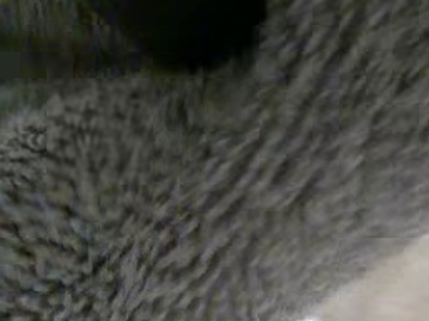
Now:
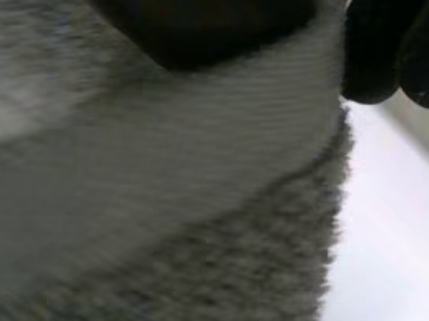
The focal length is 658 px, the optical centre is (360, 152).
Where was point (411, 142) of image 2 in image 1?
out of view
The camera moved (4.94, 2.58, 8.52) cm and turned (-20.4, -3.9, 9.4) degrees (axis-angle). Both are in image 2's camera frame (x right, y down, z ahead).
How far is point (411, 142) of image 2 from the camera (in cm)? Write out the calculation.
Same point in image 1: out of view, so can't triangulate
Depth ≈ 64.2 cm
